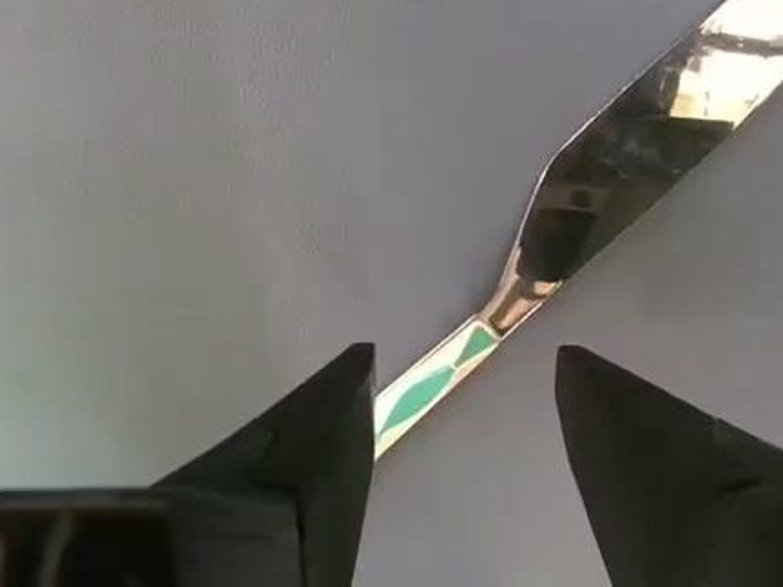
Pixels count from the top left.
(1) Estimate the sideways and vertical offset of the knife @ 682,98 from the gripper's line of sight. Use mm. Number only. Use signs: + is right and down.
Solution: [31, -49]
(2) Give the depth of the knife @ 682,98 relative to the camera. Use mm. Number only.
Solution: 89
